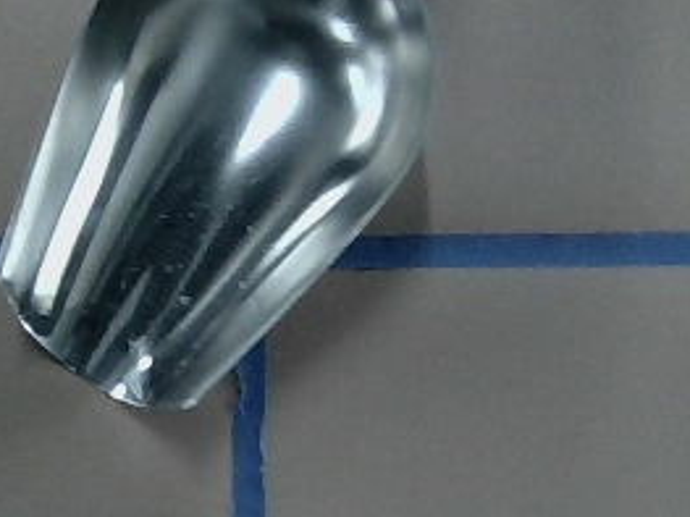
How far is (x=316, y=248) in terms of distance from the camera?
33.7cm

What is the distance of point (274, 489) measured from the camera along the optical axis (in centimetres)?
35.7

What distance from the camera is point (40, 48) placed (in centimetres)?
37.2

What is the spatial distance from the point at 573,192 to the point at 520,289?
1.28 inches

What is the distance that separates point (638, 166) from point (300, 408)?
122mm

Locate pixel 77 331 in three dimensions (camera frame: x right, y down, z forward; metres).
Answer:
(-0.078, 0.021, 0.349)

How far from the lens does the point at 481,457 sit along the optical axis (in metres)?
0.360

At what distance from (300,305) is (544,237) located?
0.074 metres

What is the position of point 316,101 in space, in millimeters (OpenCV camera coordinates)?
(-8, -44, 345)

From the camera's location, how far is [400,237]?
1.204 ft

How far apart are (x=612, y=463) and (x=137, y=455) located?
0.457ft

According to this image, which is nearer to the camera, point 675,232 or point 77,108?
point 77,108

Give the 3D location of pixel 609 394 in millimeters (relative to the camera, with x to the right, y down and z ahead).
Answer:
(77, 40, 363)

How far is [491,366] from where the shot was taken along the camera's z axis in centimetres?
36.3

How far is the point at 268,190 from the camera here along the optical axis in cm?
34.5

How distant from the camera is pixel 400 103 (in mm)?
338

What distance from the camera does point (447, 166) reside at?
370mm

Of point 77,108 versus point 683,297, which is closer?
point 77,108

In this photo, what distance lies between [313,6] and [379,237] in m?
0.070
